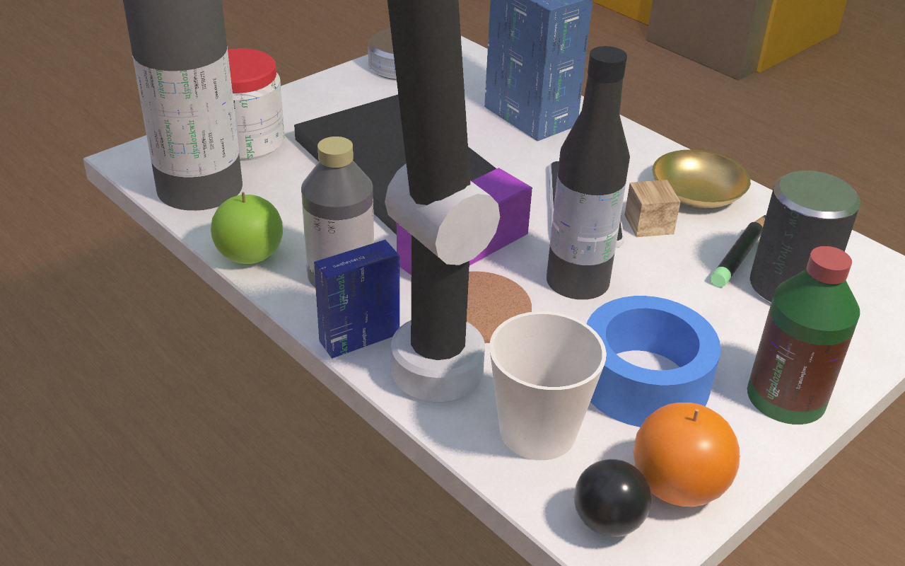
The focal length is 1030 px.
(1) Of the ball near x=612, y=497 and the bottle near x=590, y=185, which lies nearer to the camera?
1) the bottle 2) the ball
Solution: 2)
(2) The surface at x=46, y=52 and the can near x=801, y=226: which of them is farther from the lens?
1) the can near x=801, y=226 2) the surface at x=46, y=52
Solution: 2)
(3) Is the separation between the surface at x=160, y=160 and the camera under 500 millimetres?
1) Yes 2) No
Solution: 2)
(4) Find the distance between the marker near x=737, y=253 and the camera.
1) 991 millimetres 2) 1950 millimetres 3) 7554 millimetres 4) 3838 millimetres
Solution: 1)
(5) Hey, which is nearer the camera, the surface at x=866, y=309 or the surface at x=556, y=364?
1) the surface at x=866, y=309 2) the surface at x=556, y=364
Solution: 2)
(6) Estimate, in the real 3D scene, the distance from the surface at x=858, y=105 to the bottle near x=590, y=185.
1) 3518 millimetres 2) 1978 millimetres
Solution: 2)
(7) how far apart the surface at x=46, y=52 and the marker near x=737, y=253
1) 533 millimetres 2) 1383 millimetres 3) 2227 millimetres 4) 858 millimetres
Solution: 3)
